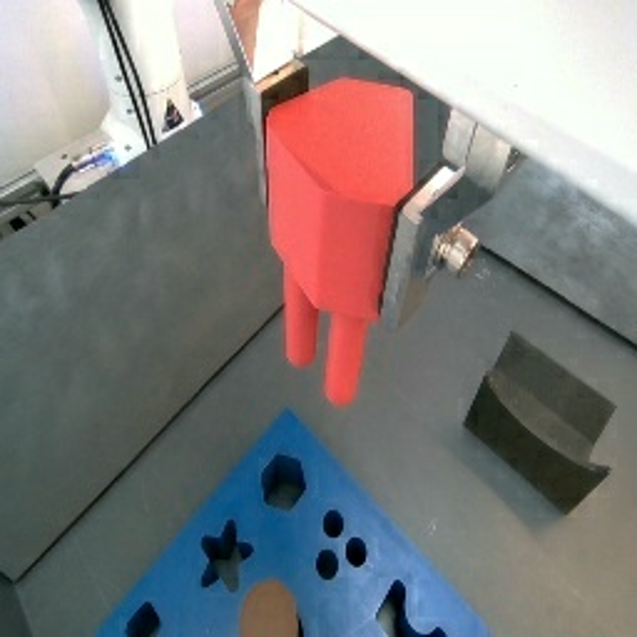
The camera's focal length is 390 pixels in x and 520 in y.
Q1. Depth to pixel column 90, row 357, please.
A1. 0.386 m.

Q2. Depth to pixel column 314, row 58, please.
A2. 0.565 m.

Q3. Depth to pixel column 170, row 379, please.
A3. 0.446 m.

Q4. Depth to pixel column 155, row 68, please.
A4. 0.527 m.

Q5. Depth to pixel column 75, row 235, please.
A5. 0.367 m.

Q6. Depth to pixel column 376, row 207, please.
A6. 0.116 m.

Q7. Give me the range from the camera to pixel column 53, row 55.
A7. 0.661 m.

